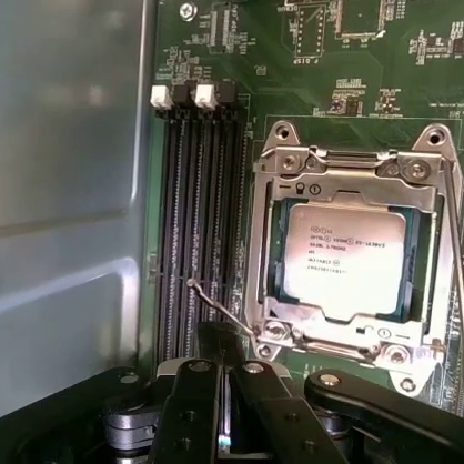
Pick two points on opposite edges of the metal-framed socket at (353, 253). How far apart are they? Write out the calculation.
Actual size ≈ 7.5 cm
Endpoints: (249, 245), (452, 262)
Size in pixels = √((452 − 249)² + (262 − 245)²) = 204 px
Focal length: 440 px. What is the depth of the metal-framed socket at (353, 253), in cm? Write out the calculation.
Depth = focal length × actual size / size in pixels = 440 × 7.5 / 204 = 16.2 cm
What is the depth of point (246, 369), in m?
0.117
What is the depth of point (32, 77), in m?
0.140
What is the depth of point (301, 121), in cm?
17.7
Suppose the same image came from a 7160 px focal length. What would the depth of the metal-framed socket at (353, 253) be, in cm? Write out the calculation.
Depth = focal length × actual size / size in pixels = 7160 × 7.5 / 204 = 263.2 cm
